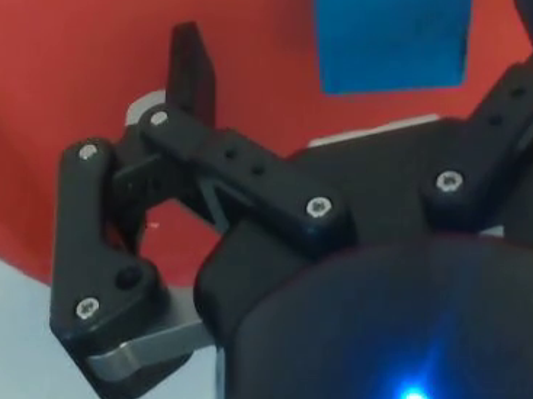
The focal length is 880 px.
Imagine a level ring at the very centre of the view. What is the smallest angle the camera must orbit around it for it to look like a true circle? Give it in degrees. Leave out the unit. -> 44
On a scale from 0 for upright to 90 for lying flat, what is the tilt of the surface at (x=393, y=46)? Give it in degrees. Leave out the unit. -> 89
